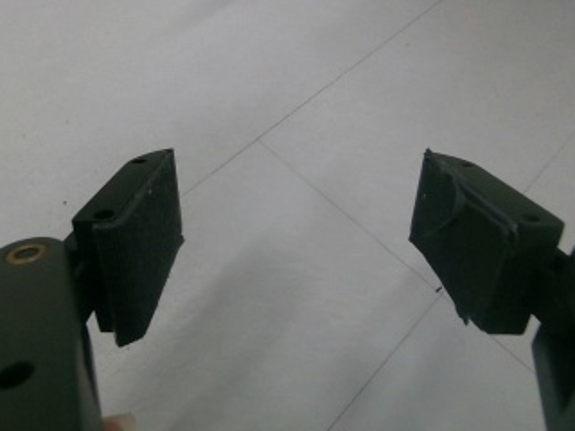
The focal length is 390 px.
the spot at <329, 119> distance to camera = 17.3 cm
the spot at <300, 279> depth value = 13.8 cm
the spot at <507, 142> depth estimate = 16.8 cm
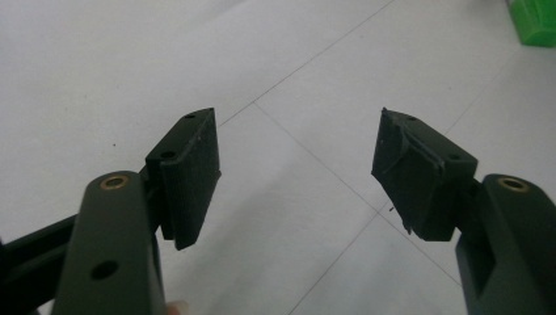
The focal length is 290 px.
the spot at <516, 43> distance to camera = 19.8 cm
the spot at <369, 188> depth value = 14.8 cm
the spot at <394, 50> depth estimate = 19.2 cm
